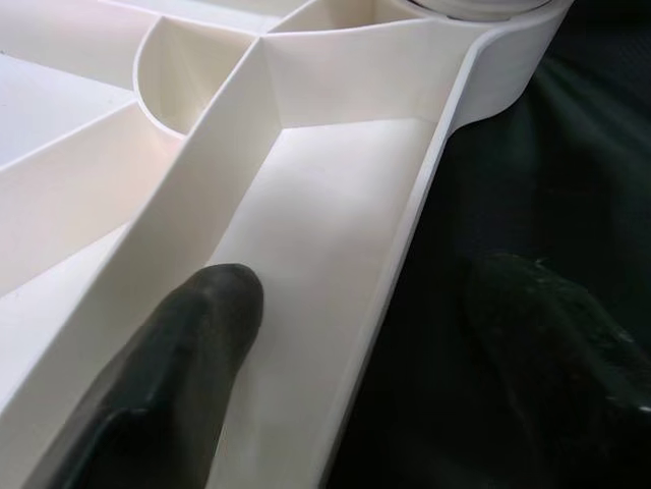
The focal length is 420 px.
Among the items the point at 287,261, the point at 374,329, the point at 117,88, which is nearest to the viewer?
the point at 374,329

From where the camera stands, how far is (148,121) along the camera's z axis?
0.375 feet

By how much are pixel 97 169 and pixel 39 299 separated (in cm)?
4.0

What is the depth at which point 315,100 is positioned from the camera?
5.27 inches

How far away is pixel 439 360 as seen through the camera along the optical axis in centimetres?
9.7

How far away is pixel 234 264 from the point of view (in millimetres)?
108

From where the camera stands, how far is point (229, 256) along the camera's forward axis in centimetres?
12.0

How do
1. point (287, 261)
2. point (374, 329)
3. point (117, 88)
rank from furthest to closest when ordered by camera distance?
point (117, 88)
point (287, 261)
point (374, 329)

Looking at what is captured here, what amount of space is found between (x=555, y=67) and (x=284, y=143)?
103mm

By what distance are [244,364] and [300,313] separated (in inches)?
0.73

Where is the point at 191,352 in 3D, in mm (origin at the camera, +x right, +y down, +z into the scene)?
(-21, 16, 64)

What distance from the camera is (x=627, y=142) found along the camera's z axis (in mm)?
133

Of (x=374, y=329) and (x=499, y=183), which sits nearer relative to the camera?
(x=374, y=329)

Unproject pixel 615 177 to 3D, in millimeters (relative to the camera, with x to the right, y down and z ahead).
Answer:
(90, -21, 127)

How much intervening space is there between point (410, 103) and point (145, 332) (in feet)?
0.335

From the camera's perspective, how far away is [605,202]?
0.123m

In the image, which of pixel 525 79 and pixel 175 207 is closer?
pixel 175 207

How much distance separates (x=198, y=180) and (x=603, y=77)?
0.472 feet

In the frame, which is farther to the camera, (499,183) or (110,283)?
(499,183)

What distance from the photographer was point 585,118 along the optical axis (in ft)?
0.455

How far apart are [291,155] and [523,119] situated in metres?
0.081

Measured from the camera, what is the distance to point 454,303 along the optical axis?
0.353 feet

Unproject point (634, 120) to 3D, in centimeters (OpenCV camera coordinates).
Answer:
(10.3, -4.1, 13.7)
